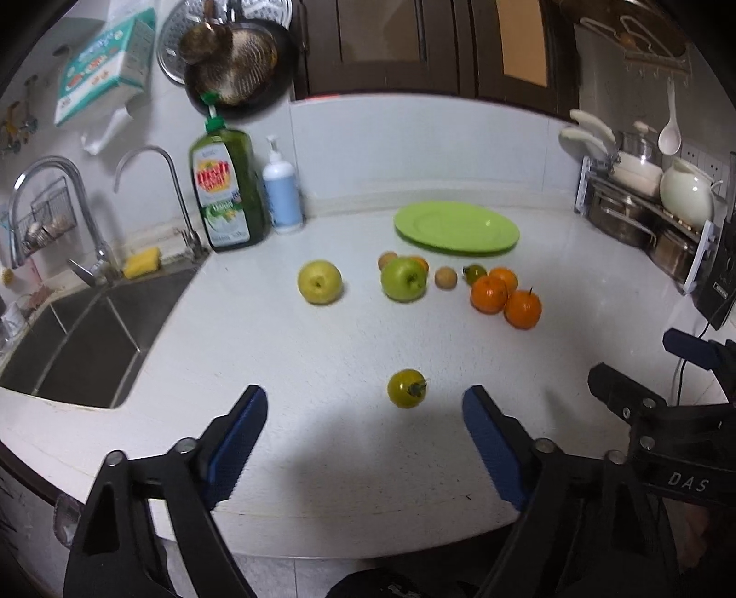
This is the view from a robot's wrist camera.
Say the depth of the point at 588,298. 308 millimeters
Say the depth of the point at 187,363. 263 millimeters
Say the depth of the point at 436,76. 456 millimeters
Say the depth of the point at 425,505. 151 millimeters
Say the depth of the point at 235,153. 374 millimeters
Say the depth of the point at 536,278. 349 millimeters
